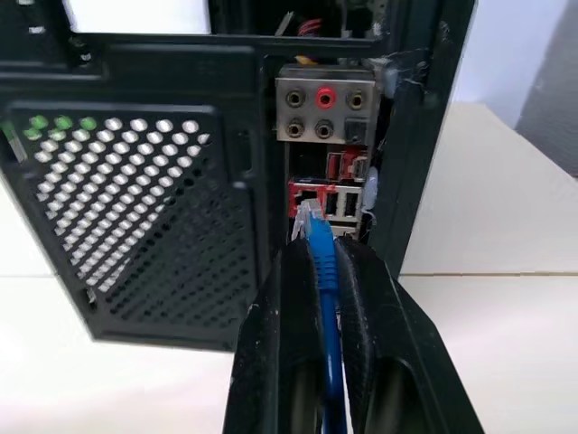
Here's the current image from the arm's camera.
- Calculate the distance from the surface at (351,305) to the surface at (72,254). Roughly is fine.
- around 18 cm
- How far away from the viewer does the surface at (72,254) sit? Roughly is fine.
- around 19 cm
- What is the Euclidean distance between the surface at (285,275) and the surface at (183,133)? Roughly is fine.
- around 9 cm
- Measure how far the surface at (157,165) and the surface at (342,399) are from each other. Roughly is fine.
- around 12 cm
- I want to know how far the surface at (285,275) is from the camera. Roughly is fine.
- around 7 cm
